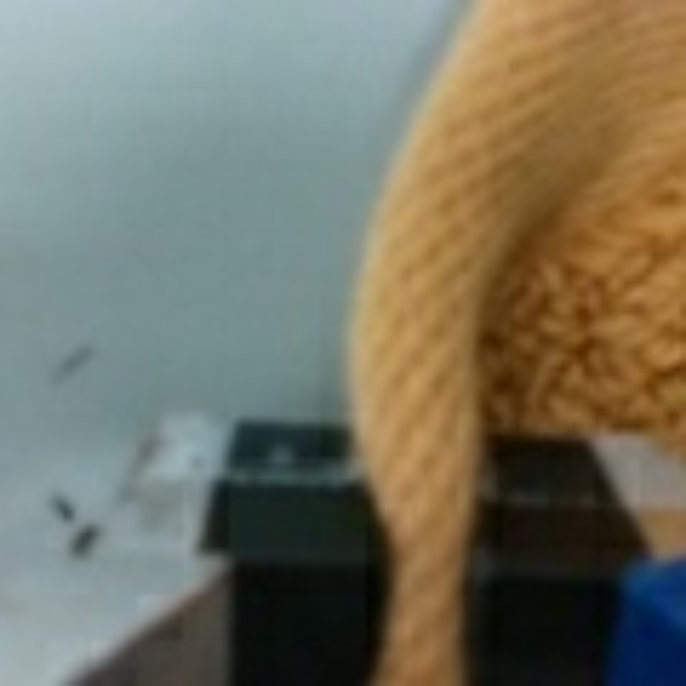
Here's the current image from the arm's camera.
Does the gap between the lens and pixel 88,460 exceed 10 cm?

No

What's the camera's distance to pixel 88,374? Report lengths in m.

0.061 m

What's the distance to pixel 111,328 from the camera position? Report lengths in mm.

60 mm

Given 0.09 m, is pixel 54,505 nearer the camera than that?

Yes

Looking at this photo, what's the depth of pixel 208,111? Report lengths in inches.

2.2 in

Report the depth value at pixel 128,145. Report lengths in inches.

2.2 in

